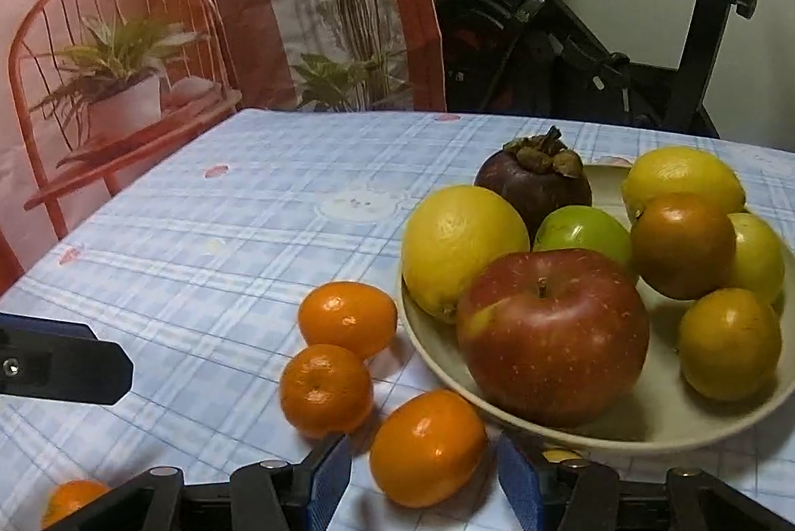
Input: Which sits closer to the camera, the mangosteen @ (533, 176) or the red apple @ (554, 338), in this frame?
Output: the red apple
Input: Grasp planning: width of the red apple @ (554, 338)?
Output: 6.2 cm
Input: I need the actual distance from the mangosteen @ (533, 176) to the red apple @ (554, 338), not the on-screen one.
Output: 11.0 cm
